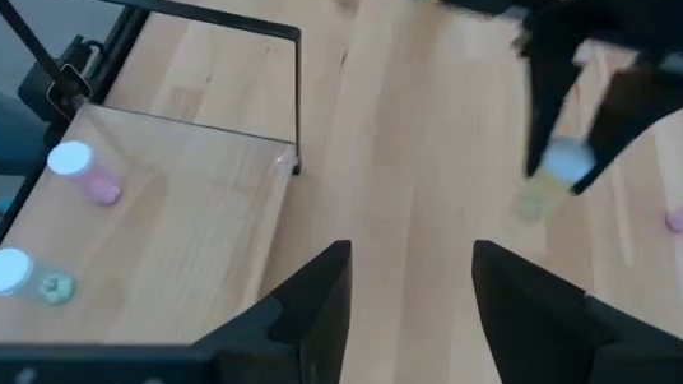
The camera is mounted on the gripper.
To guard the yellowish bottle located at x=568, y=161 against a sideways collision with the small white-capped medicine bottle located at x=10, y=276, on which side of the yellowish bottle located at x=568, y=161 should a bumper go, left or right? Left
If the photo were a map with north at the top, would the yellowish bottle located at x=568, y=161 be north of the small white-capped medicine bottle located at x=10, y=276? Yes
If the pink bottle located at x=73, y=163 were knocked directly away from the yellowish bottle located at x=568, y=161, would it slide toward the right or left edge of the picture? Left
